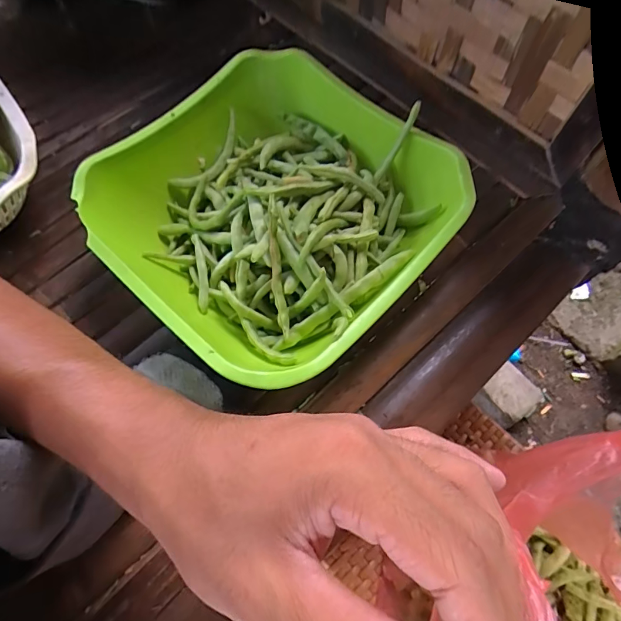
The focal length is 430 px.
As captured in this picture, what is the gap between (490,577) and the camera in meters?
0.111

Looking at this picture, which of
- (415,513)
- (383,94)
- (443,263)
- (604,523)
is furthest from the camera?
(383,94)

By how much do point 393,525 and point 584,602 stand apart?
46.9 centimetres

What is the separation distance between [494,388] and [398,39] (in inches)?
26.49

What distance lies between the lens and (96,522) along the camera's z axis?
0.251 m

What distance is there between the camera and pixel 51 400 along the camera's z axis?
15.6 cm

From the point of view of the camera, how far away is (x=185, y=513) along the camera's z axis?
0.433 ft

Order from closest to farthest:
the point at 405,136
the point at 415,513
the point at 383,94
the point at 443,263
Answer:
the point at 415,513
the point at 405,136
the point at 443,263
the point at 383,94

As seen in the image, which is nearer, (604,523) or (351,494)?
(351,494)

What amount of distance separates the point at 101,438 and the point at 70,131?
49.9 cm

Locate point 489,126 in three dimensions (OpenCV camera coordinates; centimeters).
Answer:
(19.8, -20.3, 47.5)

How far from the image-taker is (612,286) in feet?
3.670

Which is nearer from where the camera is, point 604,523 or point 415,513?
point 415,513

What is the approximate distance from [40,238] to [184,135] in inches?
8.11

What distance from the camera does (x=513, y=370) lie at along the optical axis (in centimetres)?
89.4

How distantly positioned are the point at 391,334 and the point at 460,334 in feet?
0.230

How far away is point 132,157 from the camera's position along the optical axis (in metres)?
0.413

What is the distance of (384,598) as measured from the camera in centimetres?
46.2

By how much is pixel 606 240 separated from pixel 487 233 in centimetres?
12.0

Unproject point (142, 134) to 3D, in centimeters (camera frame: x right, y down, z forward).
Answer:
(-15.6, -16.4, 40.2)

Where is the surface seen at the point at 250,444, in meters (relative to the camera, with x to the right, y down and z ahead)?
(-0.019, 0.043, 0.137)

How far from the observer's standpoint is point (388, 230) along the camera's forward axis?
16.24 inches
